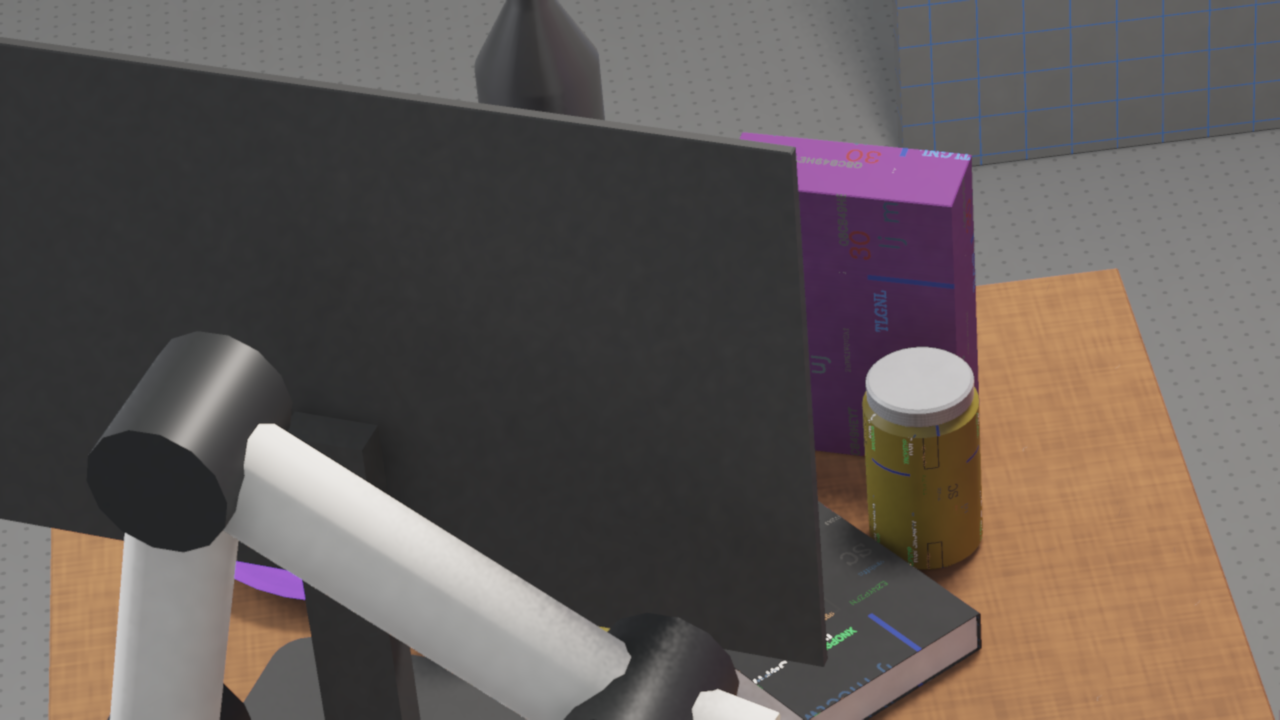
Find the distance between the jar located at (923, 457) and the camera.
2.67 m.
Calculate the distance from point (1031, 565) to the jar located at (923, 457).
0.12 m.
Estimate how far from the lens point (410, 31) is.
4.53 m.
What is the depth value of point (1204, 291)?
4.04 m.
